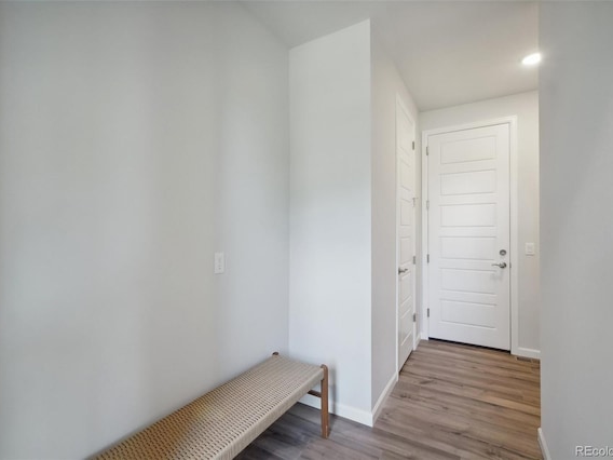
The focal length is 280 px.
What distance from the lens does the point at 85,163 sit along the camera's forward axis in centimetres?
105

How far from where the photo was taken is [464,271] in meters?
3.25

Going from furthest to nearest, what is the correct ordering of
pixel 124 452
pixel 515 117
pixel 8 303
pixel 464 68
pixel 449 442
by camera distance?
pixel 515 117, pixel 464 68, pixel 449 442, pixel 124 452, pixel 8 303

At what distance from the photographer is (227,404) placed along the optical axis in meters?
1.42

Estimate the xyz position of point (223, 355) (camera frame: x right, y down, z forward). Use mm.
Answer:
(-498, 753, 1649)

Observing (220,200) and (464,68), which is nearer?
(220,200)

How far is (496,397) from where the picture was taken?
2.21m

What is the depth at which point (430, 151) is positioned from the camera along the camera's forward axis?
11.3 ft

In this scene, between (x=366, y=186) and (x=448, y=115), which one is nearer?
(x=366, y=186)

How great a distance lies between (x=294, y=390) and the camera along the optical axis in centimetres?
156

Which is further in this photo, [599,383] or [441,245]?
[441,245]

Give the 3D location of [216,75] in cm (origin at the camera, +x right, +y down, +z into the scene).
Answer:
(-53, -91, 162)

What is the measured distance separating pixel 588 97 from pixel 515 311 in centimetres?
269

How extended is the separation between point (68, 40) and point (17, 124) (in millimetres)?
376

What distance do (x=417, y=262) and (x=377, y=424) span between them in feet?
6.40

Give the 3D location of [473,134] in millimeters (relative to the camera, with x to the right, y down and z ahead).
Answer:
(1891, -1088, 3196)

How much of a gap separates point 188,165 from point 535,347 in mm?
3701

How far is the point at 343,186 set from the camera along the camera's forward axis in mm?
1978

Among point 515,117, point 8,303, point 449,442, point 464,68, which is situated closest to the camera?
point 8,303

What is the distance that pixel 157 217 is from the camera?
1.29 metres

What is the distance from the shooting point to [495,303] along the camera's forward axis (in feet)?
10.2

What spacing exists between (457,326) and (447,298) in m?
0.33

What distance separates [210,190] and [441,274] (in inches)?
115
